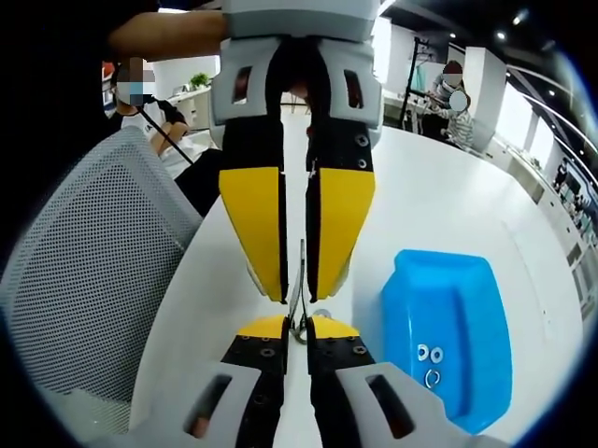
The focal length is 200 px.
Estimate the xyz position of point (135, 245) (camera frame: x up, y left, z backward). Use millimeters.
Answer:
(-19, 180, -159)

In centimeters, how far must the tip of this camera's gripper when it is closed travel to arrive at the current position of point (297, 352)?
4.0

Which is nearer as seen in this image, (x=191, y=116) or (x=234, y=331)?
(x=234, y=331)

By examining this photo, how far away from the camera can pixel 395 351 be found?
113 millimetres

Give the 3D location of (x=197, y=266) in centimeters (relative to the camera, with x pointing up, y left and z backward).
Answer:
(-4.1, 10.9, -18.6)

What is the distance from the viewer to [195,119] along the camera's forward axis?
265.5cm

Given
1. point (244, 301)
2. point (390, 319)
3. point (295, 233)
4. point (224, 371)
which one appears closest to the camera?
point (224, 371)

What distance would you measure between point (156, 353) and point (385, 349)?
0.202 meters

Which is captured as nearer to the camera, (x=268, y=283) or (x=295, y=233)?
(x=268, y=283)

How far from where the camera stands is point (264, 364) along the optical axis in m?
0.060

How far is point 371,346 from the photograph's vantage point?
0.137 metres

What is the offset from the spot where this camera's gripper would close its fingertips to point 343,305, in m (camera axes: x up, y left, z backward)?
(-0.009, -0.035, -0.040)

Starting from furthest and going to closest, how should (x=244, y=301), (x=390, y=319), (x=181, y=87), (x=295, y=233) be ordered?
1. (x=181, y=87)
2. (x=295, y=233)
3. (x=244, y=301)
4. (x=390, y=319)

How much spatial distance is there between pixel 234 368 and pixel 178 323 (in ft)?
0.432

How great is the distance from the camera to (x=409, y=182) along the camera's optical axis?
1.055ft

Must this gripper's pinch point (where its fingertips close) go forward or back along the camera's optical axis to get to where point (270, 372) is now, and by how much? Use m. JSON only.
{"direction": "back", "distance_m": 0.070}

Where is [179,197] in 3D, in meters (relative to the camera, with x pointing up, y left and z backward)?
(0.038, 0.149, -0.209)

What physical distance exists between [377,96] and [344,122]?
0.024 meters

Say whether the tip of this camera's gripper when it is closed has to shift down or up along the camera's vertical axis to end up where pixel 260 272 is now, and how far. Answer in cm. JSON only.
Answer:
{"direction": "up", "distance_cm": 4.7}

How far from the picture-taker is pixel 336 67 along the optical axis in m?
0.069

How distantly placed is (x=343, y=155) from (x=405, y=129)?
243.5cm

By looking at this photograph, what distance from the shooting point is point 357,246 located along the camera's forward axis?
0.214 meters

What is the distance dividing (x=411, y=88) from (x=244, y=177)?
6.450 ft

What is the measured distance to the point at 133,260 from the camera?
154 millimetres

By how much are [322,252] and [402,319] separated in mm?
101

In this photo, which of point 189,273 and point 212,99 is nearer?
point 212,99

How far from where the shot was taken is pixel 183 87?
2404 millimetres
